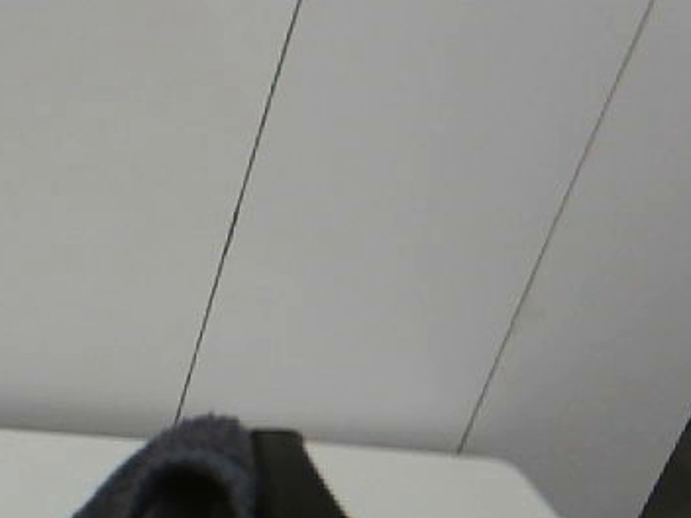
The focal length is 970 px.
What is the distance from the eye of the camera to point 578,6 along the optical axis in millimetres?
1041

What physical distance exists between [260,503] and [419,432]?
3.782 feet

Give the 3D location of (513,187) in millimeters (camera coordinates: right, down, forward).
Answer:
(186, -80, 1114)

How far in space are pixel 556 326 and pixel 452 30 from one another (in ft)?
1.370

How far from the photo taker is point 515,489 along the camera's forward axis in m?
1.214

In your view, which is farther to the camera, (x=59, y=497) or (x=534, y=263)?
(x=534, y=263)

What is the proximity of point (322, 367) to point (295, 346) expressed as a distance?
0.050m

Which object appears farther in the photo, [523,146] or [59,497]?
[523,146]

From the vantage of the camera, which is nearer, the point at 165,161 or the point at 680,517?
the point at 165,161

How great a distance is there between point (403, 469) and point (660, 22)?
578 mm

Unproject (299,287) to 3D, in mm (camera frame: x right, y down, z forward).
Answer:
(-51, 32, 1071)

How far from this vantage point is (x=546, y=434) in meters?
1.307

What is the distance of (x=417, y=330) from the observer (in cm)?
115.7

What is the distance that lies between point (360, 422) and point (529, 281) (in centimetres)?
26.3

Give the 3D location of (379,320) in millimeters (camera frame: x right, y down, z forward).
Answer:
(39, 71, 1130)

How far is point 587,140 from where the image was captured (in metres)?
1.121

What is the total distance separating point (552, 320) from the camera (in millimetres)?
1223

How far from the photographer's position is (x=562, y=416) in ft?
4.273

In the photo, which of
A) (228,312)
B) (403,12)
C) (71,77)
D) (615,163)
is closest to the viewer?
(71,77)

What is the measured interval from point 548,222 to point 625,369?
0.882ft

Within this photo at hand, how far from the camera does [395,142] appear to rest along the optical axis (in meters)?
1.033

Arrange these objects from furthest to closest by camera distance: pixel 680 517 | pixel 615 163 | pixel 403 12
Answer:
pixel 680 517 → pixel 615 163 → pixel 403 12

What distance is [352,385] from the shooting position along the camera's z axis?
3.804 feet
